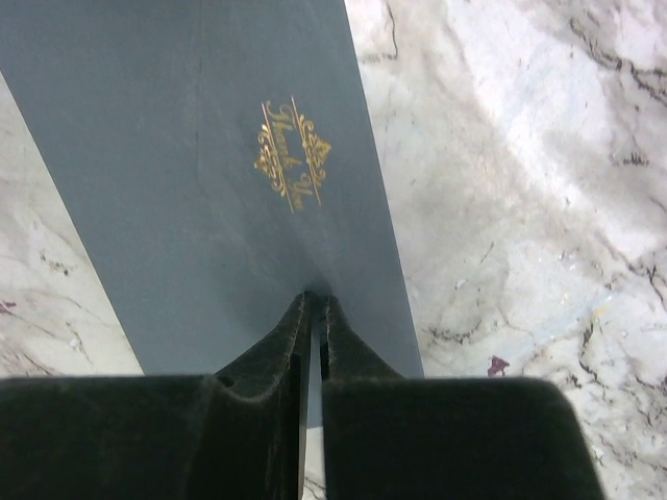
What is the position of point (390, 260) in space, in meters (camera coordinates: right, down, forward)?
(0.019, 0.003, 0.146)

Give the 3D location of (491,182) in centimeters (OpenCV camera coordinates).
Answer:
(5.1, -2.3, 13.5)

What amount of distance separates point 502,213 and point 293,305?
0.077 m

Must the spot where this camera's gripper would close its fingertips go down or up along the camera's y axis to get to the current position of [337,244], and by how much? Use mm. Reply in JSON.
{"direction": "up", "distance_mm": 23}

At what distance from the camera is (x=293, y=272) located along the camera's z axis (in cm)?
14.9

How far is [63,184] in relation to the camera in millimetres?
143

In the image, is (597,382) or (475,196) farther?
(597,382)

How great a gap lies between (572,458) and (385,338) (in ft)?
0.420

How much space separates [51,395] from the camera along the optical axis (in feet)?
0.108

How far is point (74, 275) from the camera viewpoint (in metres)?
0.155

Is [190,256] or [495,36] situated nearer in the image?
[495,36]

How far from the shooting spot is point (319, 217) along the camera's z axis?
0.463 feet

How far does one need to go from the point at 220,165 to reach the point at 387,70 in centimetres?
6.2

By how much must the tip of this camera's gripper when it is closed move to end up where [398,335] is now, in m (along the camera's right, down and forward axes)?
(0.029, 0.012, 0.007)

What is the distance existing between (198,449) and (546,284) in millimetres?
144

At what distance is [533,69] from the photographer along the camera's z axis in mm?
122

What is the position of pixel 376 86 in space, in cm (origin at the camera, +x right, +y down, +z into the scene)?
(1.2, -5.2, 12.6)

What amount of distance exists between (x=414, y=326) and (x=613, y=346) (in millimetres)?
76

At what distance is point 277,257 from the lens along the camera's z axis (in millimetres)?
147

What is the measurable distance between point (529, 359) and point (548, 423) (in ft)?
0.463

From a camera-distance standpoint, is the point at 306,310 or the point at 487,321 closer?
the point at 306,310

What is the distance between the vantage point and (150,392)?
0.109 ft

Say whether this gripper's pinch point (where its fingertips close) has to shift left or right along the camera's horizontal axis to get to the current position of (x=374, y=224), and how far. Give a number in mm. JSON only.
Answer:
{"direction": "right", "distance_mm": 19}

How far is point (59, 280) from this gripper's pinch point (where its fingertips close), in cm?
10.2

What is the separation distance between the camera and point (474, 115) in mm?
128
